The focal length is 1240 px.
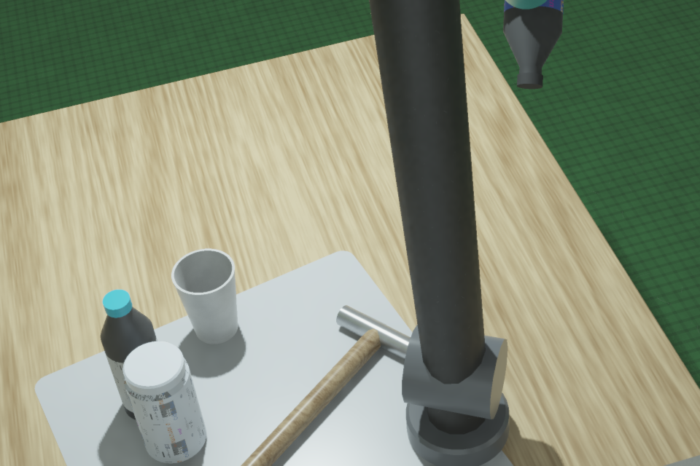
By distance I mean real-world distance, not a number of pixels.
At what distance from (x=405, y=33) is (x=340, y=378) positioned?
625 millimetres

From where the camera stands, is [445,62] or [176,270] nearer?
[445,62]

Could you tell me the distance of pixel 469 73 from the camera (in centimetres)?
187.4

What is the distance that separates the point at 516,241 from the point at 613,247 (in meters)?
1.24

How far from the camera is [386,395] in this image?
145.1 centimetres

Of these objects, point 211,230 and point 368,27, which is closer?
point 211,230

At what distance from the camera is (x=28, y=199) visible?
1756 mm

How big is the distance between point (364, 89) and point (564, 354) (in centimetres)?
58.5

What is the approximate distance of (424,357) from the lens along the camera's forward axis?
4.217 ft

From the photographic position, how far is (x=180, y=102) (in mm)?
1885

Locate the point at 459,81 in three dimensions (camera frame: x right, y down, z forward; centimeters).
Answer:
(8.5, -11.8, 96.8)

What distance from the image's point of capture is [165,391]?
1.32m

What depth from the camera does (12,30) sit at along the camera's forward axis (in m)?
3.63

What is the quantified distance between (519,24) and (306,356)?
0.47 m

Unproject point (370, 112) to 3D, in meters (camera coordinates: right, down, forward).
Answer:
(0.031, -0.177, 1.828)

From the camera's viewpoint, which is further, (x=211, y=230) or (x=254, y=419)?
(x=211, y=230)

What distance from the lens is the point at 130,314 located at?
1.36 metres

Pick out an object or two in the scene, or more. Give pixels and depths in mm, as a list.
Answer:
- hammer (331, 381): 1441 mm
- cup (211, 306): 1471 mm
